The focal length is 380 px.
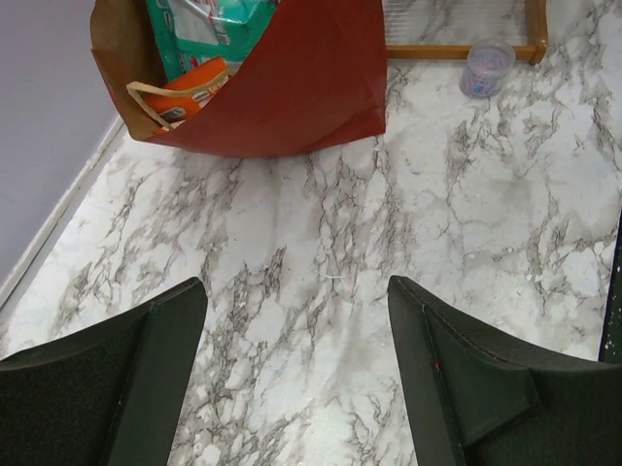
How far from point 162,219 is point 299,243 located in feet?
0.668

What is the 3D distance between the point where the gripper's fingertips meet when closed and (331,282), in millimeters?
329

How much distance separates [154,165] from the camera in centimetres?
57.7

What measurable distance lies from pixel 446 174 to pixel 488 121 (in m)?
0.103

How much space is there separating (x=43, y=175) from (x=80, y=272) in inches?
6.16

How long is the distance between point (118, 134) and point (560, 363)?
68.2cm

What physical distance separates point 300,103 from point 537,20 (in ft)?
1.309

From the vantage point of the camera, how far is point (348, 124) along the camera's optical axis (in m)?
0.507

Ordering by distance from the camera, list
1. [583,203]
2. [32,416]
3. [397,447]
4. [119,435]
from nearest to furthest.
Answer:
[32,416]
[119,435]
[397,447]
[583,203]

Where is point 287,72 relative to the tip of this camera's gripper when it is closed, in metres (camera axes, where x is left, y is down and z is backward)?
(0.018, -0.173, -0.205)

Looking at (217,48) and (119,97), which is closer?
(119,97)

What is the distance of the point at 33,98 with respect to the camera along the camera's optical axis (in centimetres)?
50.4

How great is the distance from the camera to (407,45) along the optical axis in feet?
1.948

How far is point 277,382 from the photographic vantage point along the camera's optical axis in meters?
0.441

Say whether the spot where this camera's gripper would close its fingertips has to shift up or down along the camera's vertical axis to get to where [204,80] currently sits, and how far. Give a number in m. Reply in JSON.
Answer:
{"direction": "up", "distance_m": 0.190}

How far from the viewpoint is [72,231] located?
55.5 centimetres

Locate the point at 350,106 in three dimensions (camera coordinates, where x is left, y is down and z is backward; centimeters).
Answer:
(-4.4, -16.1, -46.4)

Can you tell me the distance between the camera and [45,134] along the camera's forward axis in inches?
21.04

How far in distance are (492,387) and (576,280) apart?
1.516 feet

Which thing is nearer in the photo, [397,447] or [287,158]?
[397,447]

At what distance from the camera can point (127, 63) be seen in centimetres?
40.2

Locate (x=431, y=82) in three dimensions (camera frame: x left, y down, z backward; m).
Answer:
(-0.173, -0.233, -0.564)

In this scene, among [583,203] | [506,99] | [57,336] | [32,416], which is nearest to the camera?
[32,416]

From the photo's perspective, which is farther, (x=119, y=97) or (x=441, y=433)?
(x=119, y=97)

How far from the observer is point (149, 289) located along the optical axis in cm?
50.5

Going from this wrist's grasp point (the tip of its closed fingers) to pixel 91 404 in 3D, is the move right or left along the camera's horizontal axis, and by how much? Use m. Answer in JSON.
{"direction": "left", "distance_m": 0.036}

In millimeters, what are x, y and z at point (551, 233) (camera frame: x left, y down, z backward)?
(-289, -6, -461)
